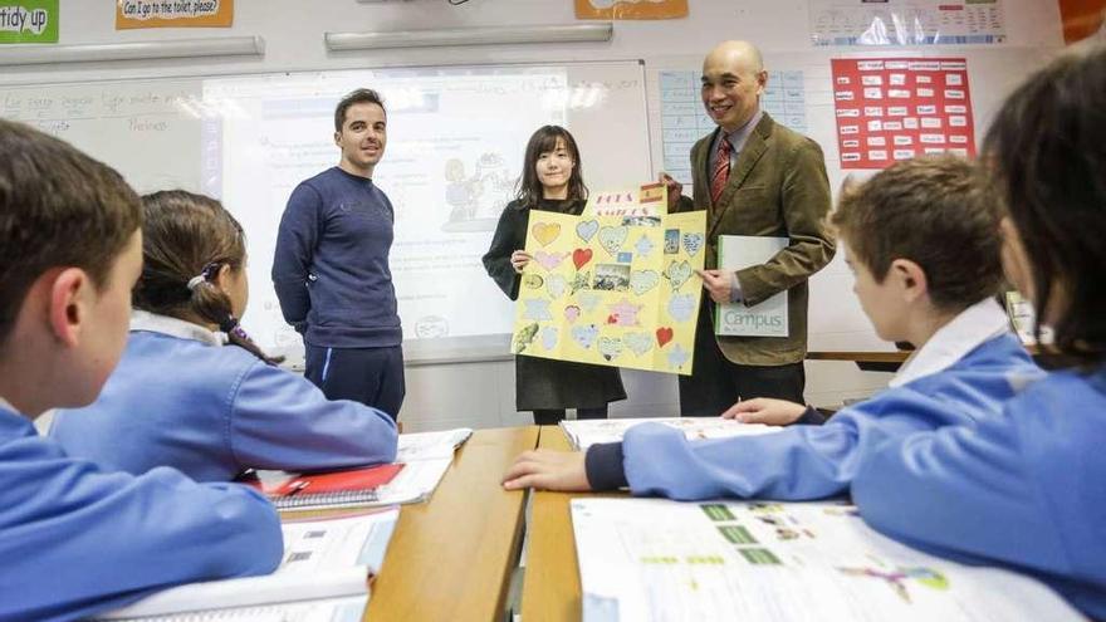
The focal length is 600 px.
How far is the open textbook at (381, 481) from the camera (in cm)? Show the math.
Endpoints: (260, 473), (465, 442)
Physical size ~ 31.2 cm
Apparent size = sqrt((465 - 260)**2 + (473 - 442)**2) = 207 px
Depth = focal length * physical size / apparent size = 600 * 31.2 / 207 = 90.4 cm
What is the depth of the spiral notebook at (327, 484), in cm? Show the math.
Endpoints: (265, 492), (399, 475)
Physical size ~ 18.3 cm
Apparent size = sqrt((399 - 265)**2 + (492 - 475)**2) = 135 px
Depth = focal length * physical size / apparent size = 600 * 18.3 / 135 = 81.3 cm
